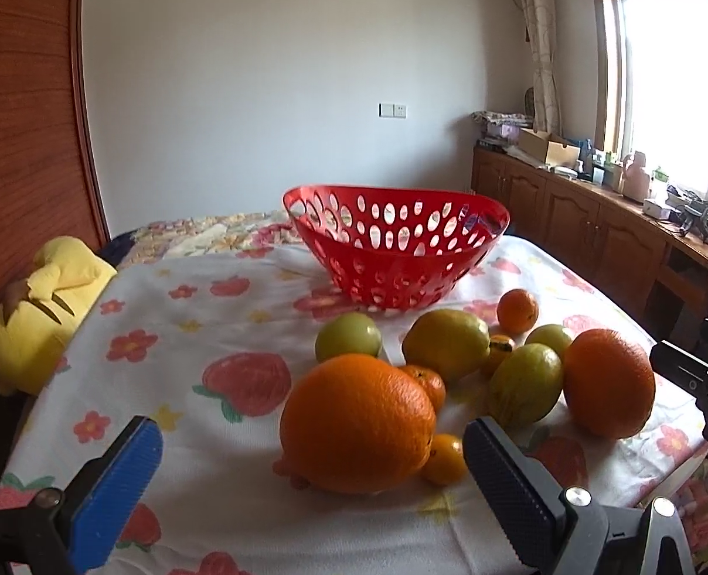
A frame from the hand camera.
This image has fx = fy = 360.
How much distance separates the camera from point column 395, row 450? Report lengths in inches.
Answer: The camera is 6.3 inches from point column 395, row 450.
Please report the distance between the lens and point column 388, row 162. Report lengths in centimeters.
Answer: About 220.2 centimeters.
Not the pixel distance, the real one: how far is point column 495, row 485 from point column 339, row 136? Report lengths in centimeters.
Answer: approx 220.8 centimeters
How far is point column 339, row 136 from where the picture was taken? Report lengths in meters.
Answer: It's about 2.059 meters away.
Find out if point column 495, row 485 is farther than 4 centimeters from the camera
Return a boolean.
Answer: True
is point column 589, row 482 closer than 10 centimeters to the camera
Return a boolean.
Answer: False
